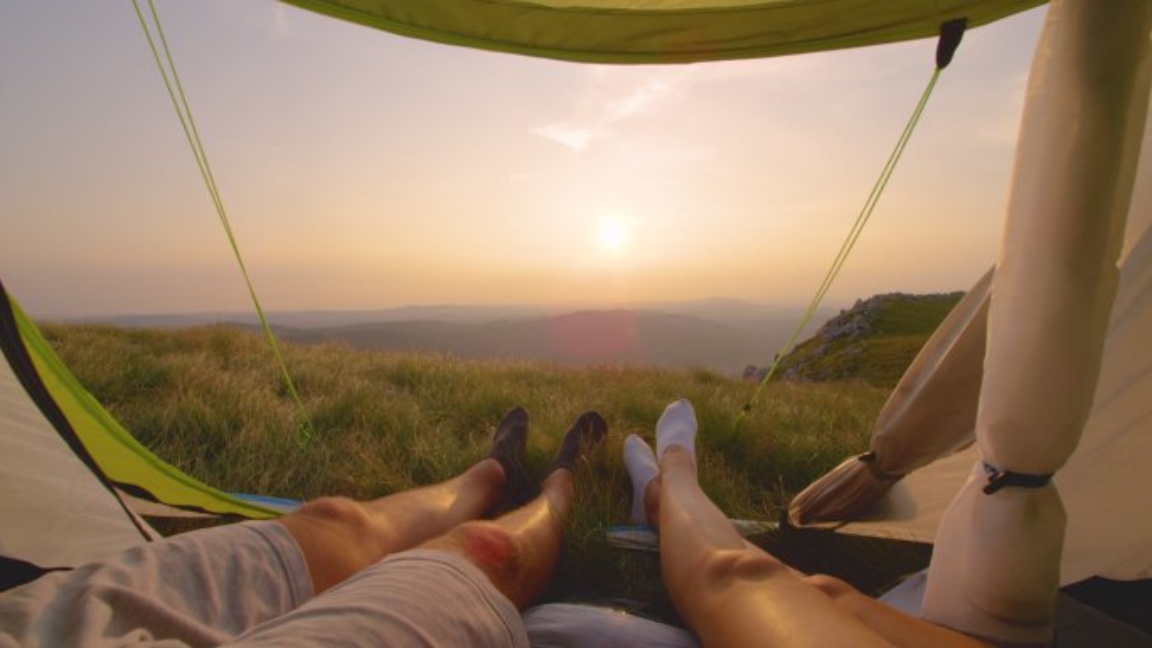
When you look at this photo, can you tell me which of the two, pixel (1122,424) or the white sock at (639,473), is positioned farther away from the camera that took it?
the white sock at (639,473)
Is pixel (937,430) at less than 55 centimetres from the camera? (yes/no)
no
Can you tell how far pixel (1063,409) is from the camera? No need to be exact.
70 centimetres
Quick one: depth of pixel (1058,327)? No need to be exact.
70 centimetres
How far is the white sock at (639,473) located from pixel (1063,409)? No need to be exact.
82 centimetres
